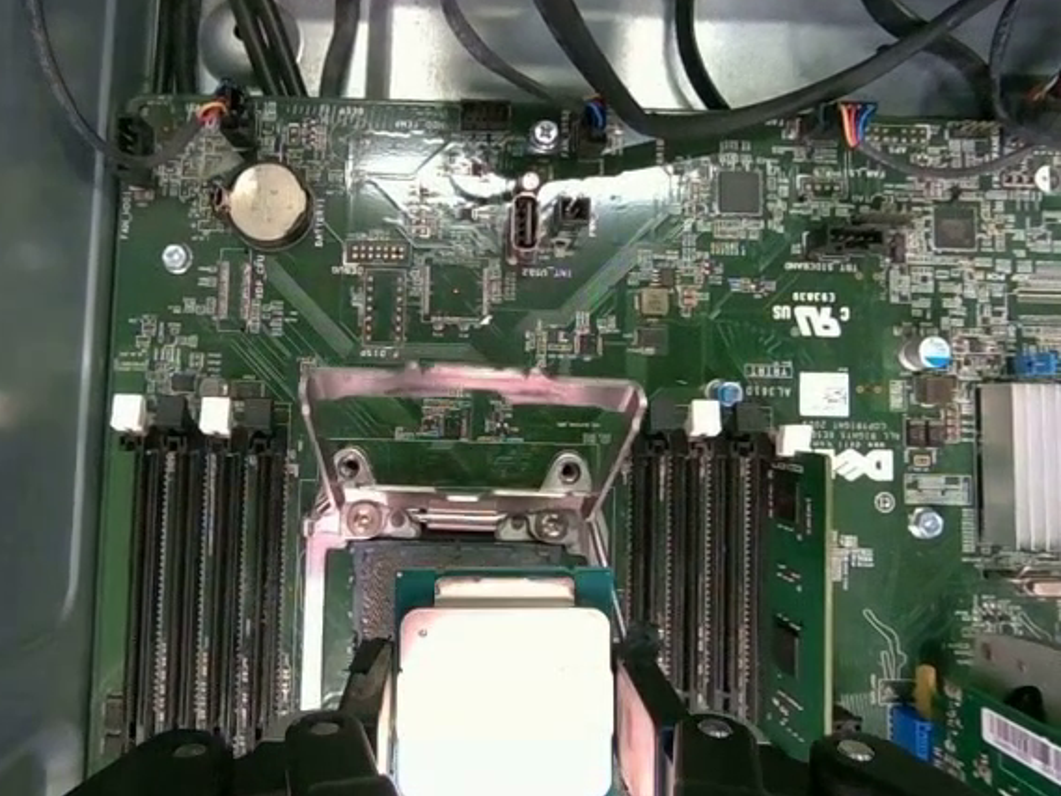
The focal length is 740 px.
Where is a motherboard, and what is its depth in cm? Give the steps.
Position in the image: (739, 371)
Endpoints: (113, 429), (1047, 459)
Apparent size = √((1047 − 113)² + (459 − 429)²) = 934 px
True size ≈ 22.7 cm
Depth = focal length × true size ÷ apparent size = 740 × 22.7 ÷ 934 = 18.0 cm
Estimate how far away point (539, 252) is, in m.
0.193
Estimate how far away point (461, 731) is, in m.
0.146
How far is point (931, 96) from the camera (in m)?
0.210
